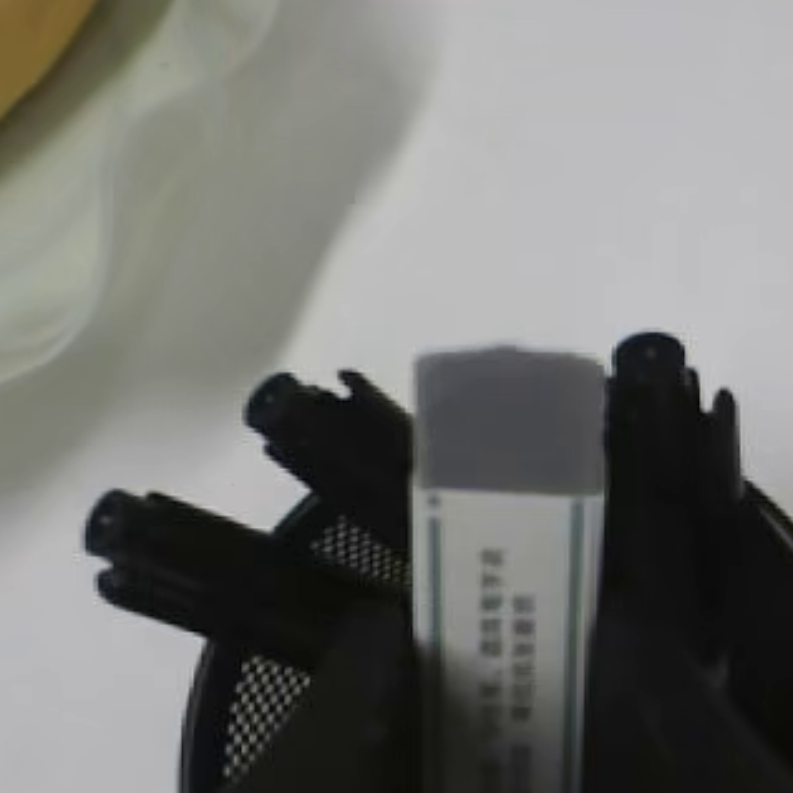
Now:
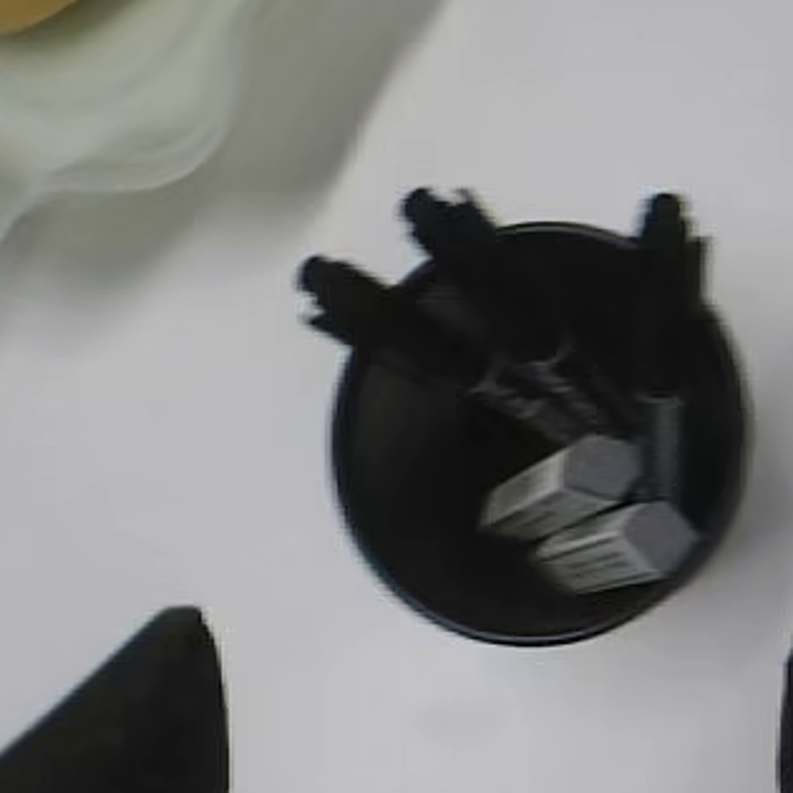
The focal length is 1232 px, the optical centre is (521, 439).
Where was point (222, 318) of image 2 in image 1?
hidden
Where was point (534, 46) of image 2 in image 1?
[515, 175]
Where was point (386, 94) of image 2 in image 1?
[329, 246]
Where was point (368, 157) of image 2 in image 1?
[307, 326]
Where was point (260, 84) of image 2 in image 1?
[173, 243]
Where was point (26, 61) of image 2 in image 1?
out of view
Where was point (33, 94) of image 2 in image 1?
out of view
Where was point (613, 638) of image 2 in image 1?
out of view
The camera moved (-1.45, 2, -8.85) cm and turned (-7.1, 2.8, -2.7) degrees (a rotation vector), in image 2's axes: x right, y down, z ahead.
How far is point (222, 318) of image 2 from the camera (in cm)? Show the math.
Same point in image 1: hidden, so can't triangulate
Depth by eye ≈ 34.6 cm
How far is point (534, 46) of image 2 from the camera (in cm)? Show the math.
Same point in image 1: (515, 175)
Lens distortion: small
Corrected for the turn = (515, 175) rotated by (7.1, -2.8, 2.7) degrees = (470, 8)
Parallax in x = 470 - 534 = -64 px
Pixels from centre = 470 - 521 = -51 px
Depth = (focal length · move right - pixels from centre · move ahead) / parallax = (1232 · (-1.45) - (-51) · (-8.85)) / (-64) = (-1786.4 - 451.35) / (-64) = -2237.75 / (-64) = 35.0 cm
